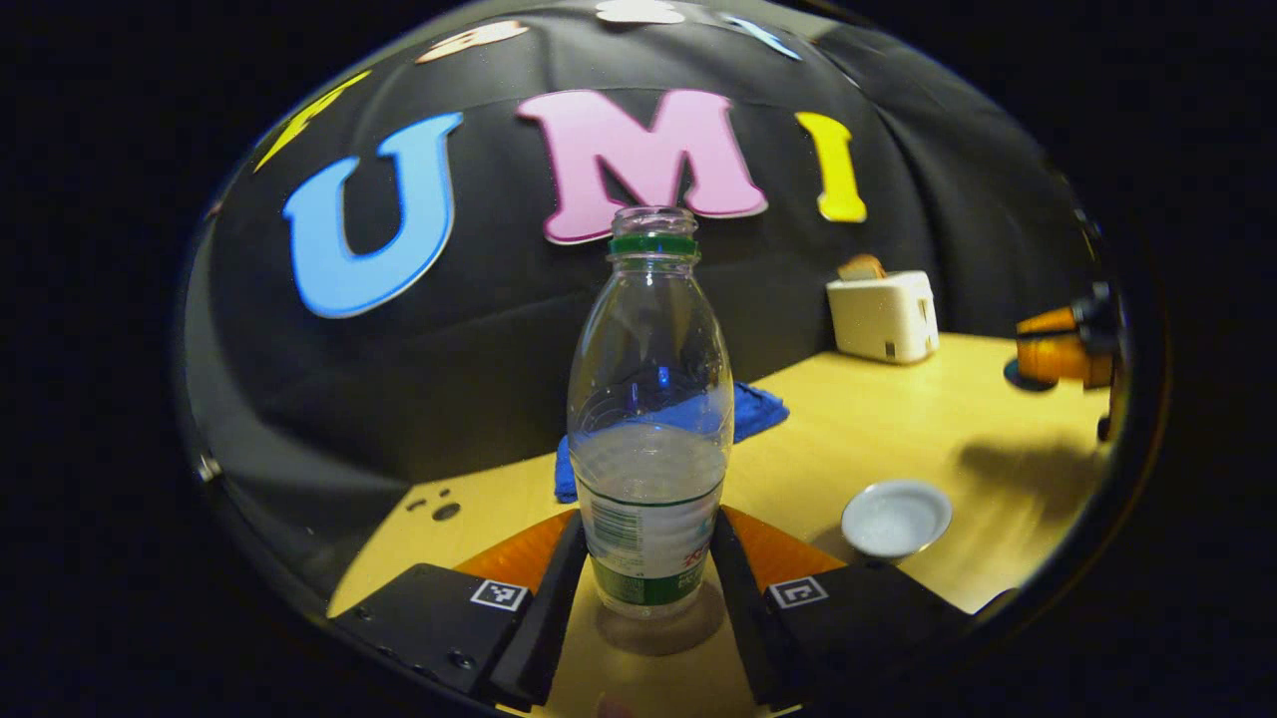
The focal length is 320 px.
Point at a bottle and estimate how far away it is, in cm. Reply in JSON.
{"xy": [649, 385], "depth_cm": 9.1}
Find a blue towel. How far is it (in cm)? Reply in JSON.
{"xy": [760, 410], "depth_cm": 41.8}
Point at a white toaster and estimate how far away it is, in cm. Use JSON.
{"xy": [884, 307], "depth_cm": 41.3}
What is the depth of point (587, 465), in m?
0.100
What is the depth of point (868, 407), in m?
0.360
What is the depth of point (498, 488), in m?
0.417
